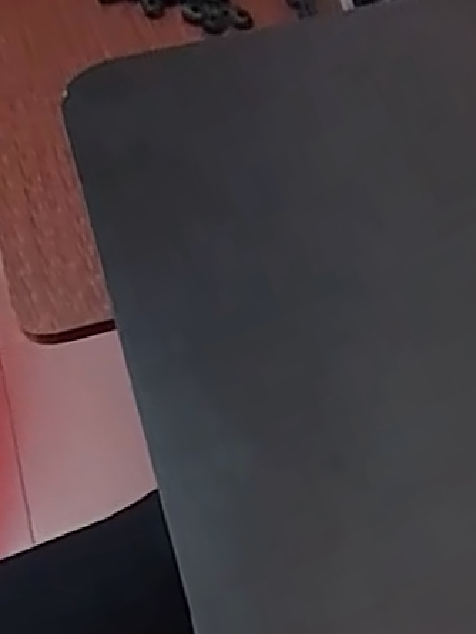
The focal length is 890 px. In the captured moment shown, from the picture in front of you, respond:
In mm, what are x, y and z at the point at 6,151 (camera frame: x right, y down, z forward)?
(-185, -131, 746)

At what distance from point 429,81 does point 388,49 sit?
0.085ft

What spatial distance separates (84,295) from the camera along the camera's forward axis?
65.4 centimetres

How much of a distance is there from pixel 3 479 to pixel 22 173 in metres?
0.598

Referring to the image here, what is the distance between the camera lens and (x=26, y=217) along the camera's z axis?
2.295 feet

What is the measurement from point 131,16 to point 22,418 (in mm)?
613

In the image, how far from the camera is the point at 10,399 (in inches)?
49.66

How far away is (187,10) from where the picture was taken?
0.826 m

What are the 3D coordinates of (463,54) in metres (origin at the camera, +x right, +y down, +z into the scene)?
(0.114, -0.131, 0.455)

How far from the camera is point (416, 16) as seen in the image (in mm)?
457

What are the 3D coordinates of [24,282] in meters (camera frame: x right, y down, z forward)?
(-0.155, -0.024, 0.670)

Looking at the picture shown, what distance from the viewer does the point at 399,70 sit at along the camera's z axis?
44.5cm

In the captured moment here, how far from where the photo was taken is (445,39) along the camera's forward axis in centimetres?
45.6

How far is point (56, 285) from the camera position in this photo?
66.4 centimetres

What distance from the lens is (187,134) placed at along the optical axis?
1.355ft

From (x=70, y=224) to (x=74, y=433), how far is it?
22.62 inches
